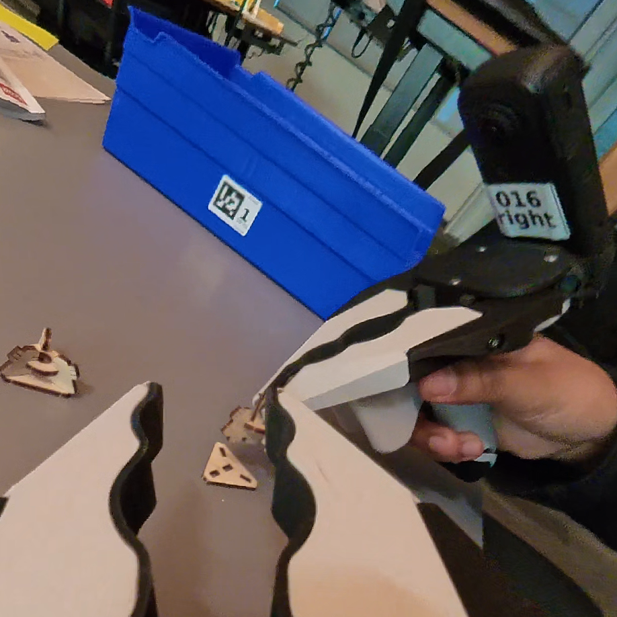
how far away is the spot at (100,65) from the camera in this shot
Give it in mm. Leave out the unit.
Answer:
2324
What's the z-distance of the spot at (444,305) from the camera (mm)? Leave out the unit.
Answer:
286
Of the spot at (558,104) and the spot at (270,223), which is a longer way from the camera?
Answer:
spot at (270,223)
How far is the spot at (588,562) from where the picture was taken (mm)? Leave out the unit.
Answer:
2186
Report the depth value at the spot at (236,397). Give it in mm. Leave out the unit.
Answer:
304
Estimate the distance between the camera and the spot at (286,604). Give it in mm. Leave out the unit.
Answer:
71
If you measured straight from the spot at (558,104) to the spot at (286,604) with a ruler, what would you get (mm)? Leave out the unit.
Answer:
239
